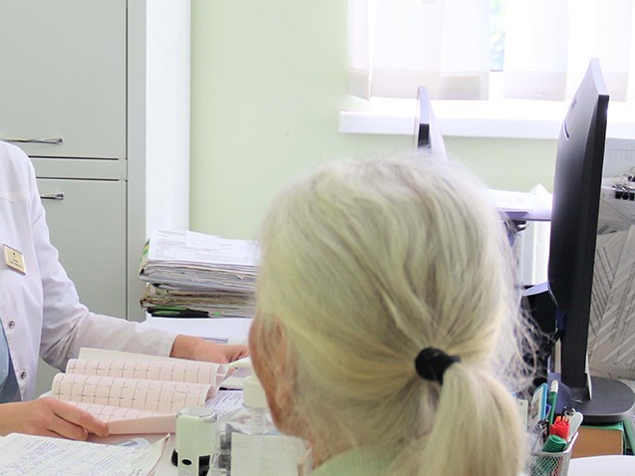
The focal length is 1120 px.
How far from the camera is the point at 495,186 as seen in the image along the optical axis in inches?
121

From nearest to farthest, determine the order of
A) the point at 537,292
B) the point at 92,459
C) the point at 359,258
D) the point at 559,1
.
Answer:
the point at 359,258 < the point at 92,459 < the point at 537,292 < the point at 559,1

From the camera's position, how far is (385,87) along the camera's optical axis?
2945 millimetres

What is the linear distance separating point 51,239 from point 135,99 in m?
0.38

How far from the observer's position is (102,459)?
1.35 m

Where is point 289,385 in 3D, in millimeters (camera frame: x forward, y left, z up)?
(858, 22, -113)

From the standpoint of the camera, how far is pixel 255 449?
123 cm

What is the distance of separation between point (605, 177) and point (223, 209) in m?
1.34

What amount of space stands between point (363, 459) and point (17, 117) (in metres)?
1.88

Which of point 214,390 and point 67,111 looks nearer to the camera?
point 214,390

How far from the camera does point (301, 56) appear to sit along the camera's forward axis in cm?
301

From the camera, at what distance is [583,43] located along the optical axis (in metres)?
2.92

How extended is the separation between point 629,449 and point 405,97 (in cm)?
144

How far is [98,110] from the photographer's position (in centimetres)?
247

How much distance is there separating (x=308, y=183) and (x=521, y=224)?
1.27 meters

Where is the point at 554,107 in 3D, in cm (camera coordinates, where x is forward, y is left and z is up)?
(306, -63, 35)

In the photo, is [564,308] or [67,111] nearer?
[564,308]

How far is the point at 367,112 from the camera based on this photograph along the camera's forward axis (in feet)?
9.97

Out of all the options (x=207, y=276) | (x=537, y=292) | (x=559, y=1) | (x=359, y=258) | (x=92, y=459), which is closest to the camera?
(x=359, y=258)

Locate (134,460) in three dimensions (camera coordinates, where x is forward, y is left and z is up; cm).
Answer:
(135, 22, -27)

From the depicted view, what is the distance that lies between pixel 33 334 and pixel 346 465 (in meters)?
1.26

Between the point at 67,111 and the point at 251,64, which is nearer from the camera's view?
the point at 67,111

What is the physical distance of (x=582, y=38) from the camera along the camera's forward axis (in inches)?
115
